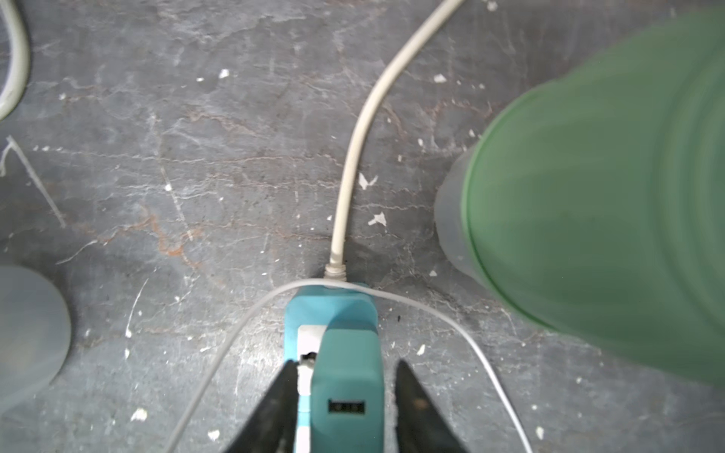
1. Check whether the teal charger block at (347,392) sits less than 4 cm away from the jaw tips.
Yes
